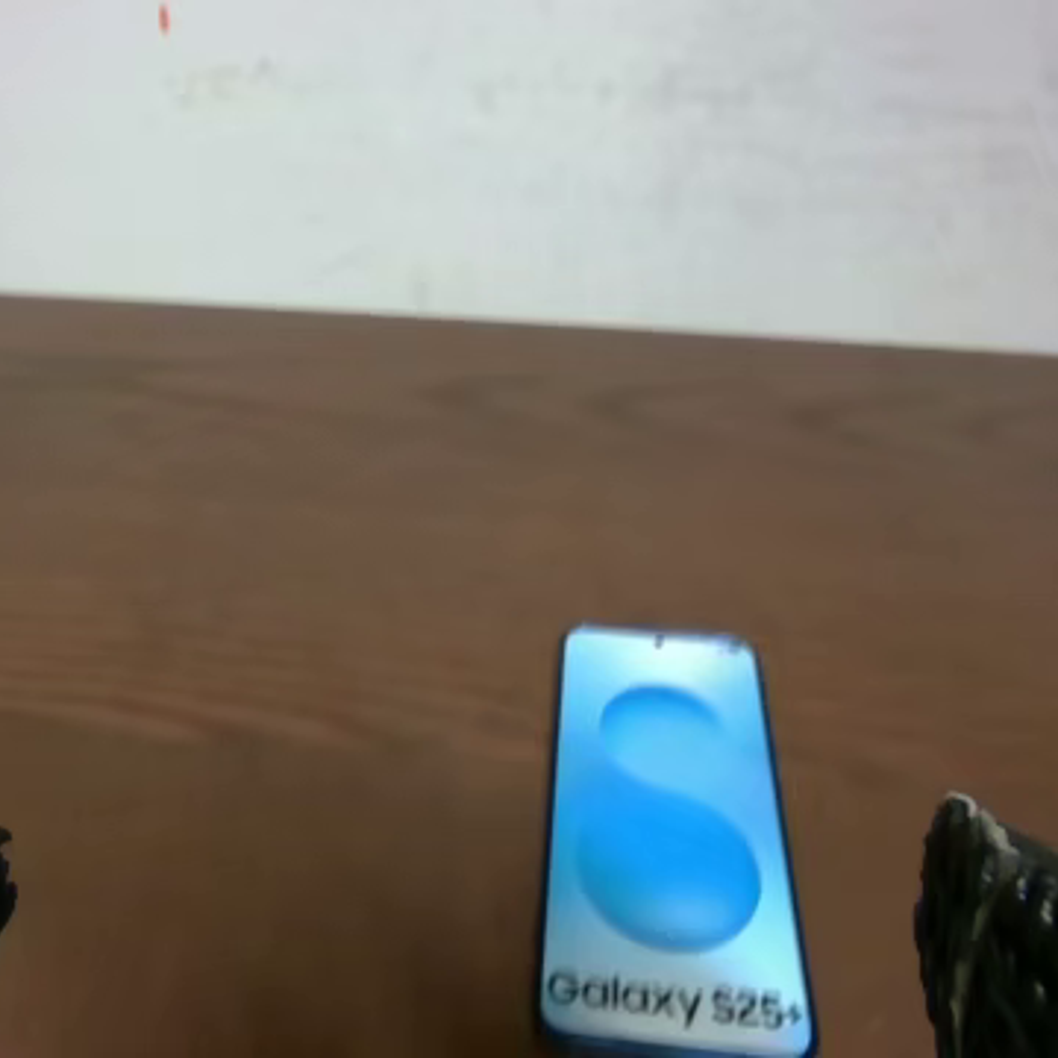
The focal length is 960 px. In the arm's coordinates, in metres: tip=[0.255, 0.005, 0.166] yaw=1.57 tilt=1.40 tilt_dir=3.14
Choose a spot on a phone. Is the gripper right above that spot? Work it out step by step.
Phone: at (671, 839)
Where the gripper would land: below the image
Gap right in the image ≈ 0.068 m
Gap up in the image ≈ 0.127 m
Image right, in the arm's axes = (cos(yaw), sin(yaw)) = (cos(1.57), sin(1.57)) = (0.001, 1.000)
Image up, in the arm's axes = (-sin(yaw), cos(yaw)) = (-1.000, 0.001)
Move = gap right · image right + gap up · image up = 0.068 · (0.001, 1.000) + 0.127 · (-1.000, 0.001) = (-0.127, 0.068) m
Target = tip + move = (0.255, 0.005) + (-0.127, 0.068) = (0.128, 0.073) m
Distance to move = √((-0.127)² + 0.068²) = 0.144 m
Lined up (within 0.02 m)? 0.144 ≥ 0.02, so no
